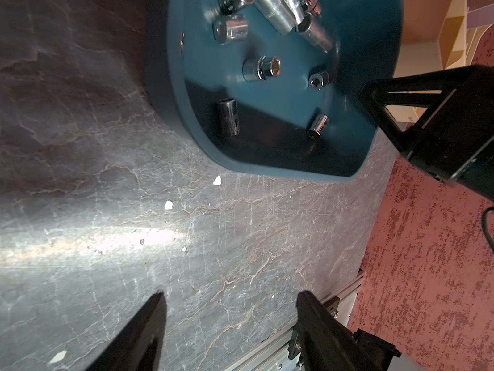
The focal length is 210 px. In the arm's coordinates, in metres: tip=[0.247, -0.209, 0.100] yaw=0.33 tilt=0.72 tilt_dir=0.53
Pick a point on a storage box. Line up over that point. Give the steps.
Storage box: pixel (290, 93)
Going straight down, the gripper lands at: (155, 223)
Gap right in the image ≈ 0.153 m
Gap up in the image ≈ 0.090 m
Image right, in the arm's axes = (cos(yaw), sin(yaw)) = (cos(0.33), sin(0.33)) = (0.946, 0.324)
Image up, in the arm's axes = (-sin(yaw), cos(yaw)) = (-0.324, 0.946)
Move = gap right × image right + gap up × image up = 0.153 × (0.946, 0.324) + 0.090 × (-0.324, 0.946) = (0.116, 0.135) m
Target = tip + move = (0.247, -0.209) + (0.116, 0.135) = (0.363, -0.074) m
Distance to move = √(0.116² + 0.135²) = 0.178 m
Lined up before the move (within 0.02 m)? 0.178 ≥ 0.02, so no
